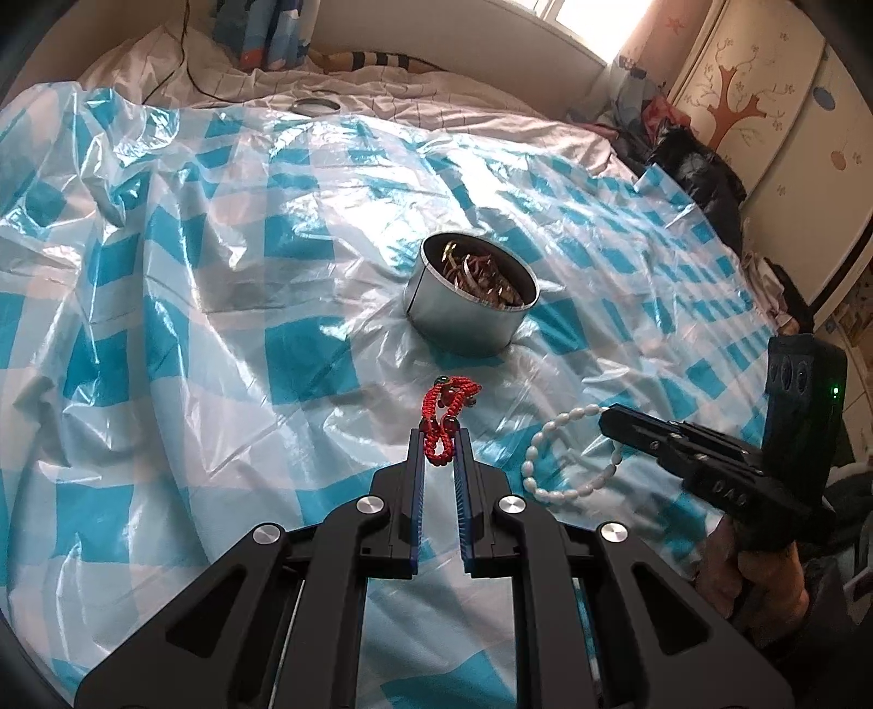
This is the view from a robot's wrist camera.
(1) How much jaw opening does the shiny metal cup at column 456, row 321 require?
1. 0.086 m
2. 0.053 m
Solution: 1. 0.086 m
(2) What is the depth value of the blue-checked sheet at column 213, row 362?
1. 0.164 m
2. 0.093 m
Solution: 1. 0.164 m
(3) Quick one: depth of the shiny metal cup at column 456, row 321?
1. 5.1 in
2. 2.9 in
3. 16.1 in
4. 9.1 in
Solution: 4. 9.1 in
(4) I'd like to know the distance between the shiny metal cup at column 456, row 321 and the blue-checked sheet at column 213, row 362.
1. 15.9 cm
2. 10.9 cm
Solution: 1. 15.9 cm
